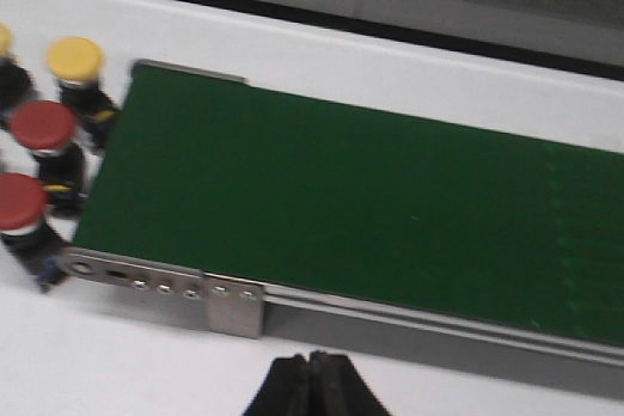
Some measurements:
From the viewpoint of this photo, the yellow button at pixel (73, 59) is 39.0 cm away.
The physical width of the yellow button at pixel (73, 59) comes out to 3.6 cm.
